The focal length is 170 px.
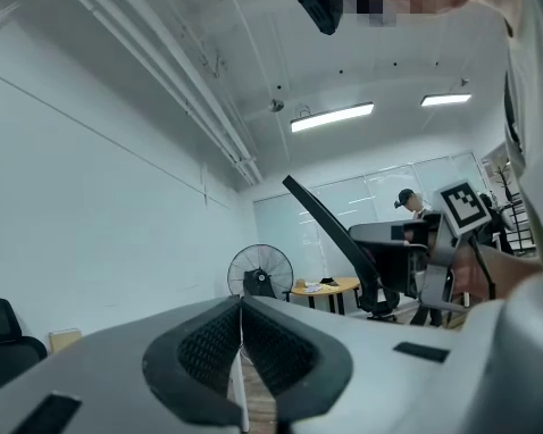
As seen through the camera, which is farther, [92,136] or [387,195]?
[387,195]

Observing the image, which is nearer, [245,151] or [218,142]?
[218,142]

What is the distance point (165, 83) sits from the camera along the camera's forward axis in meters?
1.019

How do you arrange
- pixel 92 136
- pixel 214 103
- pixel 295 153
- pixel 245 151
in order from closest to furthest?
1. pixel 92 136
2. pixel 214 103
3. pixel 245 151
4. pixel 295 153

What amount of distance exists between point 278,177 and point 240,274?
2.062 meters

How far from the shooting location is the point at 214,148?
2.758m

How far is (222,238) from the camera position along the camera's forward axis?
7.593ft

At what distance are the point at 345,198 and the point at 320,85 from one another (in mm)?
1958

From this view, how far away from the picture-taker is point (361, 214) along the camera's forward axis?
286.1 cm

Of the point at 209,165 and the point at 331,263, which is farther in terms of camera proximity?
the point at 331,263

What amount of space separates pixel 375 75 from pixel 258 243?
3686 mm

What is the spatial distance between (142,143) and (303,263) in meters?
2.810

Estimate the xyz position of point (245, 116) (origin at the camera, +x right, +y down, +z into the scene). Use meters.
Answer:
(-0.382, -1.687, 2.579)

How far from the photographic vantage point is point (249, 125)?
289.6cm

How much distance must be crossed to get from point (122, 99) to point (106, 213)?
1.033 metres

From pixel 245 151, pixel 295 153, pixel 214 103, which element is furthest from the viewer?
pixel 295 153

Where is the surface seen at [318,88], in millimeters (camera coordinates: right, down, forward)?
(864, -2118, 2448)

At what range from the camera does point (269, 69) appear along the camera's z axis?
6.808 feet

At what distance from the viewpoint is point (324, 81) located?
2.413 metres

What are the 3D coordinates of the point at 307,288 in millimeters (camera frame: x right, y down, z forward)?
(510, 976, 2313)

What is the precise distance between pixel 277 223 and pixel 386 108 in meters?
3.247

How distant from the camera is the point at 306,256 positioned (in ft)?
9.627

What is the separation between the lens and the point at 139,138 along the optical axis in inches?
43.84
